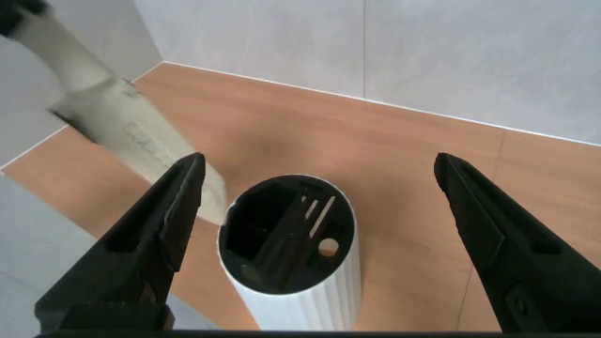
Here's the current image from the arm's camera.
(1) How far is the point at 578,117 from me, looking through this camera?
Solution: I'd estimate 0.531 m.
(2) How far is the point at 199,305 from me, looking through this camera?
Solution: I'd estimate 0.489 m.
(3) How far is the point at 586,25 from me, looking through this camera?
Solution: I'd estimate 0.444 m.
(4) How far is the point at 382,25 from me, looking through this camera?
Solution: I'd estimate 0.599 m.
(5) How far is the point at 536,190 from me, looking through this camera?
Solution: I'd estimate 0.547 m.
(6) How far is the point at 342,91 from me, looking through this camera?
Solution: I'd estimate 0.767 m.
